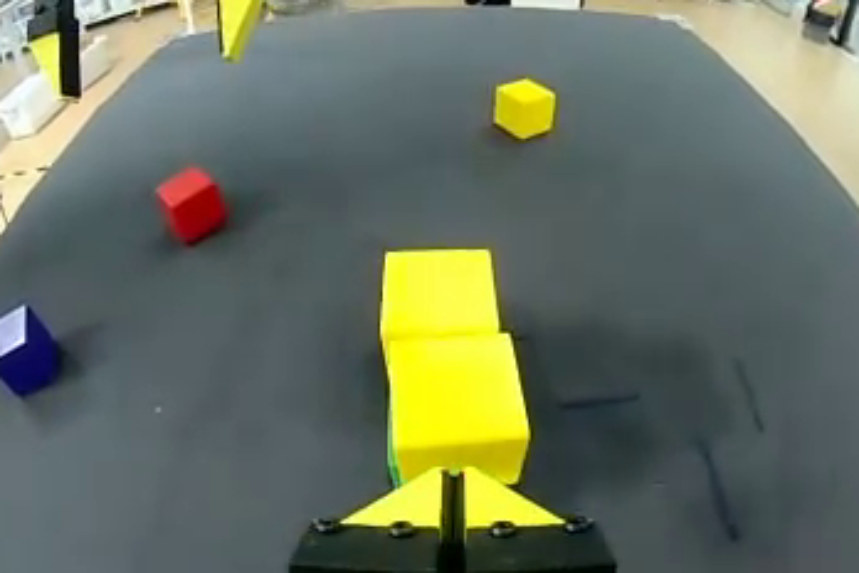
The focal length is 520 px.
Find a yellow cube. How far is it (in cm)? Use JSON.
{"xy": [460, 413], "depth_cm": 10.9}
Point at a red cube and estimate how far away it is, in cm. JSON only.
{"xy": [196, 208], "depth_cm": 27.3}
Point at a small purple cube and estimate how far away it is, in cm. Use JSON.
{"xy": [30, 369], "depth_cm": 19.5}
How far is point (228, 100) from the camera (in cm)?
40.6
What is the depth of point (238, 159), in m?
0.339
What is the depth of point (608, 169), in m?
0.335
